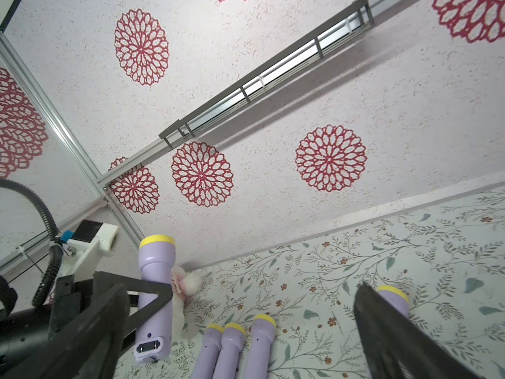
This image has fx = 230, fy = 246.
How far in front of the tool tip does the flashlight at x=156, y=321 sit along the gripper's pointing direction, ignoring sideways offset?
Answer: Around 7.9 centimetres to go.
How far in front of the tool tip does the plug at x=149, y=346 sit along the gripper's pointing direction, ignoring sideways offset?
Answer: Around 6.1 centimetres to go.
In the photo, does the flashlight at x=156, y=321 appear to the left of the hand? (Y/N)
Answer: Y
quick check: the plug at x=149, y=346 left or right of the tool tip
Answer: I'm going with left.
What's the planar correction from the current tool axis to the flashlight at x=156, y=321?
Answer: It's 8.8 centimetres to the left and 14.3 centimetres down.
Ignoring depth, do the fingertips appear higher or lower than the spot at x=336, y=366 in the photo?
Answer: The fingertips are higher in the photo.
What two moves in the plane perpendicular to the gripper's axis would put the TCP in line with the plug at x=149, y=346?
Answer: To line the gripper up with the plug at x=149, y=346 in its own frame, it should move 8.9 centimetres to the left and 14.9 centimetres down.
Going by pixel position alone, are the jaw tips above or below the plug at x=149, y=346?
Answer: In the picture, the jaw tips are above the plug at x=149, y=346.
